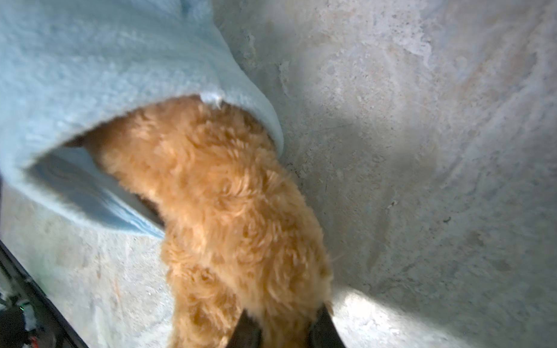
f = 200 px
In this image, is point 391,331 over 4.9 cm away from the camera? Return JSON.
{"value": true}

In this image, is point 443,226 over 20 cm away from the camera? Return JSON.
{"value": false}

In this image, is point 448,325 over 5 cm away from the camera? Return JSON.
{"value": true}

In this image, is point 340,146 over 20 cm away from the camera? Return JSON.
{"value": false}

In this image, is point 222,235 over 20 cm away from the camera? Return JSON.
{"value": false}

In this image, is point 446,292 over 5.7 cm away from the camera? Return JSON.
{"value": true}

